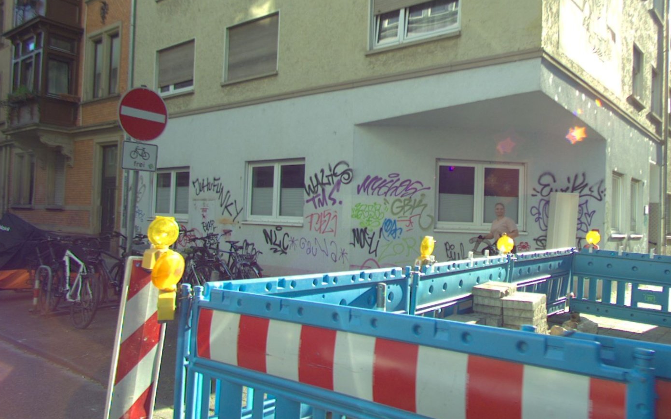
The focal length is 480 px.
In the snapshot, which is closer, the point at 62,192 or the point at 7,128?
the point at 62,192

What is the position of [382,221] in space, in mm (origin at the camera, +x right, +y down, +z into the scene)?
(896, 224, 8958)

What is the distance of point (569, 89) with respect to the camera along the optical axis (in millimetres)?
7637

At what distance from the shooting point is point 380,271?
8.93m

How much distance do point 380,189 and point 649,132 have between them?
25.7 ft

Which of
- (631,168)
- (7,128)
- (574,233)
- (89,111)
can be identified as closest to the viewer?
(574,233)

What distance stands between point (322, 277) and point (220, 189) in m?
3.57

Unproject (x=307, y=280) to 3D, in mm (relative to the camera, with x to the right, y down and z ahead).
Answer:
(-545, 1359, 9525)

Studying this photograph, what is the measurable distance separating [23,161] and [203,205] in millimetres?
11797

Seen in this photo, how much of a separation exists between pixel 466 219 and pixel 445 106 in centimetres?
249

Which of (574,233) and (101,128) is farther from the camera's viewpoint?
(101,128)

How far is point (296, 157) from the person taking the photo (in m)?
9.85

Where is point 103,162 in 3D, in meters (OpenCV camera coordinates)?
(-7.20, -1.44, 15.28)

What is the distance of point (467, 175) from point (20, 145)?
1501 centimetres

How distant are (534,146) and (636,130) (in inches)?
145

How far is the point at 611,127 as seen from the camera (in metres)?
9.38

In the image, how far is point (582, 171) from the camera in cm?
924

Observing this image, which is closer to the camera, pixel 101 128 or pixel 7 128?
pixel 101 128

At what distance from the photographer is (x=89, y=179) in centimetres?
1539

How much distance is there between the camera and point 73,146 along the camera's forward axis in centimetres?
1618

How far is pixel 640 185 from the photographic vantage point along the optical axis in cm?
1166

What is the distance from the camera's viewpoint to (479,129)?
9.08 metres

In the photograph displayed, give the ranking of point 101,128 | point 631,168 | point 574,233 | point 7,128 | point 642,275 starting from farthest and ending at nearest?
point 7,128, point 101,128, point 631,168, point 574,233, point 642,275
